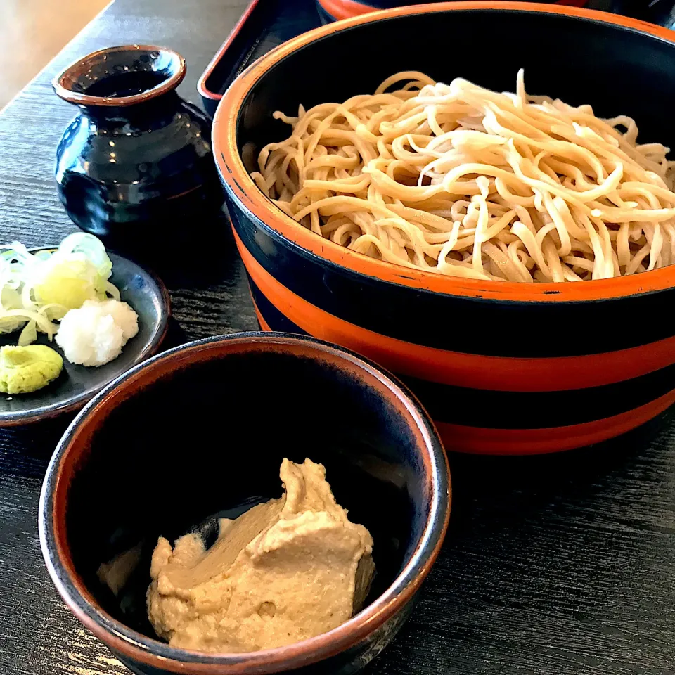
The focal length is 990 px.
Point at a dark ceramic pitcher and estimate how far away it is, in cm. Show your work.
Pixel: (134, 146)
Edge pixels: (114, 48), (151, 240)
Apparent size = sqrt((151 - 114)^2 + (240 - 48)^2) = 196 px
Actual size ≈ 9.5 cm
Distance = focal length * actual size / apparent size = 990 * 9.5 / 196 = 48.0 cm
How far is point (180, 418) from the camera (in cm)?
37.2
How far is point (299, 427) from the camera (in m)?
0.384
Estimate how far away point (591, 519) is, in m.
0.388
